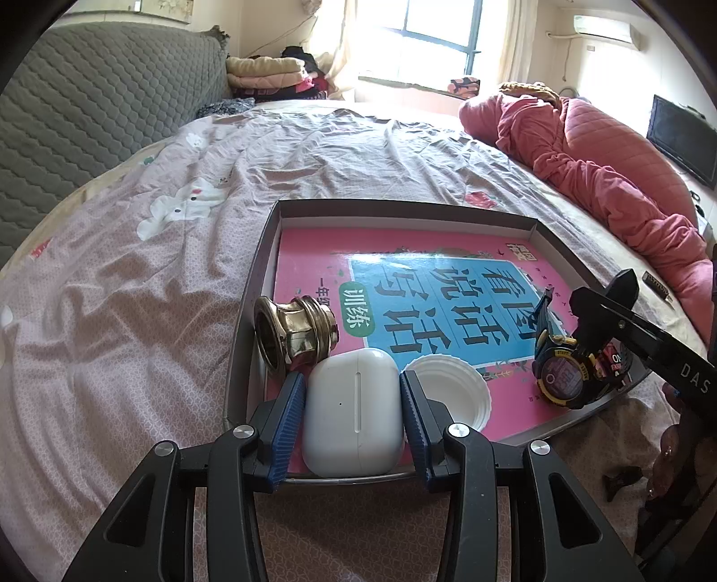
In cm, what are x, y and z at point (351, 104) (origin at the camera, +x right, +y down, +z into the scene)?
(-1.4, -99.8, 110.1)

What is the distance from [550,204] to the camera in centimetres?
43.4

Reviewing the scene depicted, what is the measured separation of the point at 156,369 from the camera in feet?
0.457

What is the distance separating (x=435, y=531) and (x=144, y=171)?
1.871 feet

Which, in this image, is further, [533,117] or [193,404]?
[533,117]

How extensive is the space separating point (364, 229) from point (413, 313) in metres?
0.110

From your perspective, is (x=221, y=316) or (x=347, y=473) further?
(x=221, y=316)

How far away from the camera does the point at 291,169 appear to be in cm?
37.9

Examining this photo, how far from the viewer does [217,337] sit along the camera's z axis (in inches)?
6.27

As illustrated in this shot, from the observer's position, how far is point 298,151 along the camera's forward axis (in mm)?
435

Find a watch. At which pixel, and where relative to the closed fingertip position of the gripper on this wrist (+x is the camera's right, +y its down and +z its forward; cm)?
(563,371), offset (12.1, 0.2, -0.7)

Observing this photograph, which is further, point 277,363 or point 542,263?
point 542,263

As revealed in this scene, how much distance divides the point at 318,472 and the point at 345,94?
8.697ft

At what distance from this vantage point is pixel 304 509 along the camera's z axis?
0.100 m

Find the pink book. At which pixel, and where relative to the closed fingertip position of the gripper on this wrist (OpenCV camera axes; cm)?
[403, 286], offset (3.8, -5.0, 7.4)

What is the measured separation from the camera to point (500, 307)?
19.7cm

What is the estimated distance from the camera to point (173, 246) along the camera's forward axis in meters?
0.216

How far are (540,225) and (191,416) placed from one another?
382mm

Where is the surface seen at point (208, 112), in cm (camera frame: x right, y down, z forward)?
(-65.7, -87.7, 88.7)
